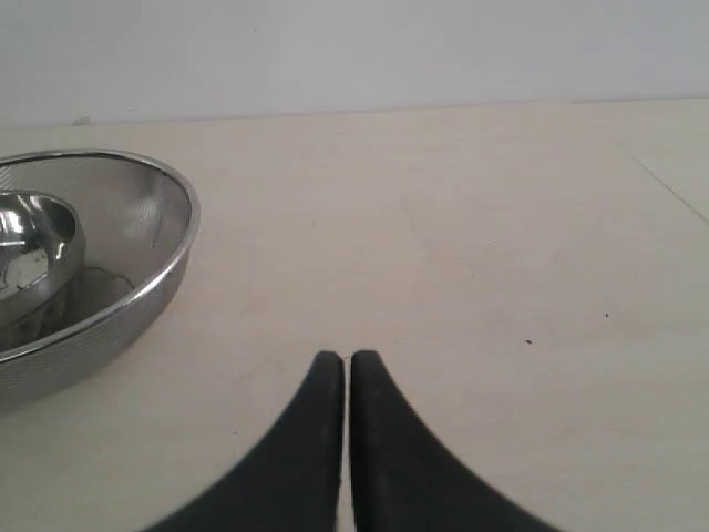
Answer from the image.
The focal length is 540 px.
Q: If you stretched a string from the point at (94, 192) straight to the point at (676, 429), how long would it be? Report lengths in centimeters. No need to be exact. Just the number.
A: 40
Q: If you stretched a string from the point at (63, 175) straight to the point at (306, 345), how long would it be? Report lengths in centimeters. No need to be exact. Just the number.
A: 22
Q: If you stretched a string from the point at (96, 302) straight to the point at (494, 83), how long would it be? Report lengths in centimeters. No need to be exact. Just the number.
A: 52
Q: Which is farther away in this picture, the point at (96, 302) or the point at (572, 389)?
A: point at (96, 302)
Q: The point at (306, 345) is how far from the camera? Report lengths in centimeters. No need to be exact. Just the number.
A: 35
Q: In this image, which is closer: the point at (676, 429) or the point at (94, 192)?
A: point at (676, 429)
Q: Depth of the point at (494, 83) from the viewer? Report lengths in centimeters. No need to be exact. Just the number.
A: 68
